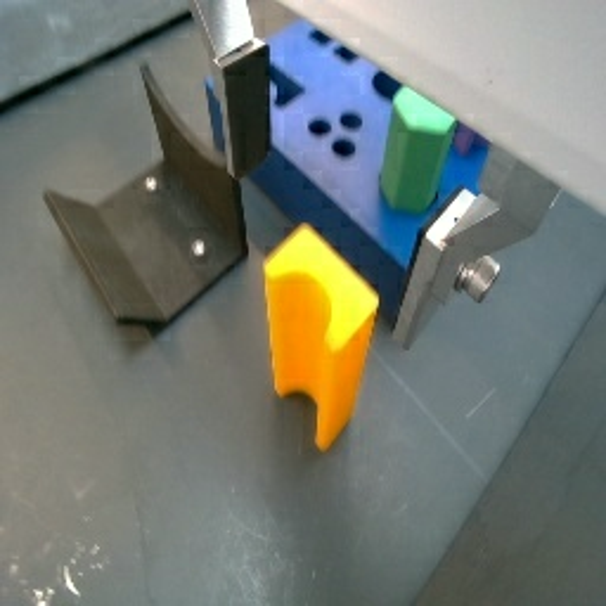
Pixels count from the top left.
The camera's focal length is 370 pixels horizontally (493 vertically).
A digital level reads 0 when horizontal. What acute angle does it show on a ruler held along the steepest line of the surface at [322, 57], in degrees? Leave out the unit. 0
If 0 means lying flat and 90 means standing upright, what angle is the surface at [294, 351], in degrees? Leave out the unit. 89
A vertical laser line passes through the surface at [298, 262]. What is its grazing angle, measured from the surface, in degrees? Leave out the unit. 89
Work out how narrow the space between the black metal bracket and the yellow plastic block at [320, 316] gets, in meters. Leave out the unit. 0.08
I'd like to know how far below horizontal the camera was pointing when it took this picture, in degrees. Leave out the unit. 55
